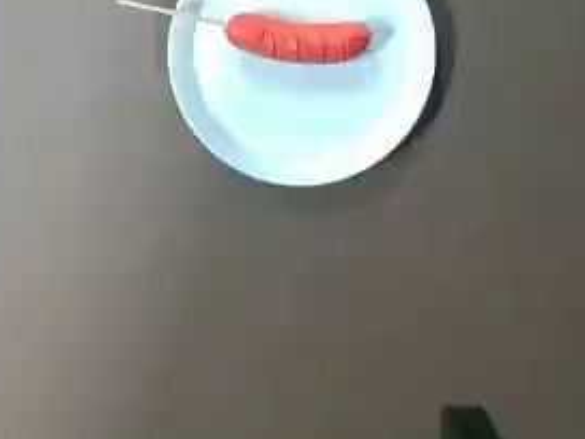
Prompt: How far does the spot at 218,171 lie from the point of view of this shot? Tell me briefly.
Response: 60.6 cm, roughly.

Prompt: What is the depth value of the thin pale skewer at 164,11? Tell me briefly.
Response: Approximately 57.1 cm.

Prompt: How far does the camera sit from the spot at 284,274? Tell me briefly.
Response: Roughly 62.8 cm.

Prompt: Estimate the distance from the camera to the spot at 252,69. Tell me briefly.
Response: It's about 58.2 cm away.

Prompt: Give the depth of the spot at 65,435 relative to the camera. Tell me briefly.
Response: Looks like 66.4 cm.

